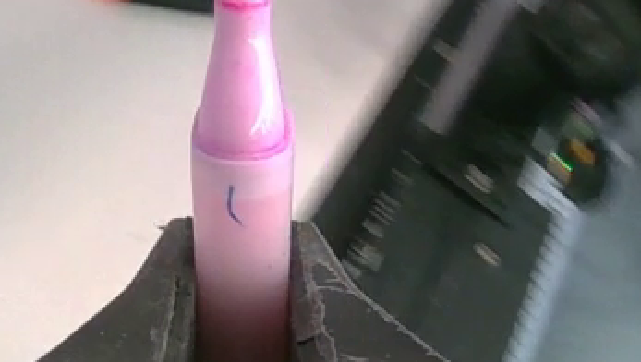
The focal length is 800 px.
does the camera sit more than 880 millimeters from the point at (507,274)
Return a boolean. false
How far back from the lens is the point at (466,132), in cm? 57.9 centimeters
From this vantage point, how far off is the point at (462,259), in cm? 53.1 centimeters
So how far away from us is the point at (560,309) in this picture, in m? 0.553 meters
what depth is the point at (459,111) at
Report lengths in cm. 58.4 centimeters
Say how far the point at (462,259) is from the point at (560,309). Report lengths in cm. 8.0 centimeters
